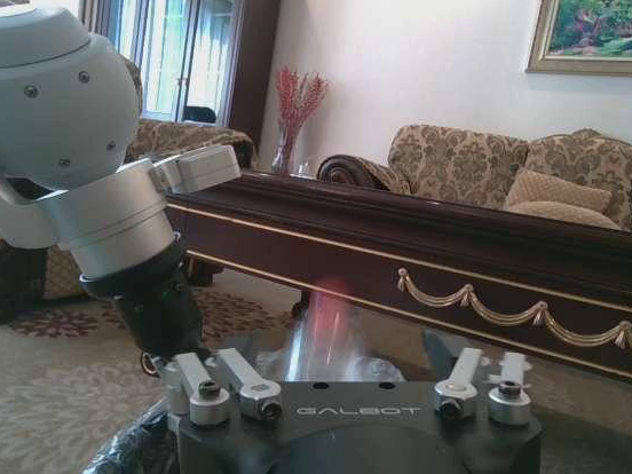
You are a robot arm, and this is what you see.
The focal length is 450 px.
Checking the table near <474, 262> against the spot at pixel <386, 49>, the farther from the camera turns out to be the spot at pixel <386, 49>.
The 3D distance between the spot at pixel <323, 126> and the spot at pixel <386, 49> comes to 66 centimeters.
In this image, the depth of the spot at pixel <574, 443> is roughly 105 centimeters.
A straight line from the table near <474, 262> to the spot at pixel <234, 195> would be 49 centimeters long.
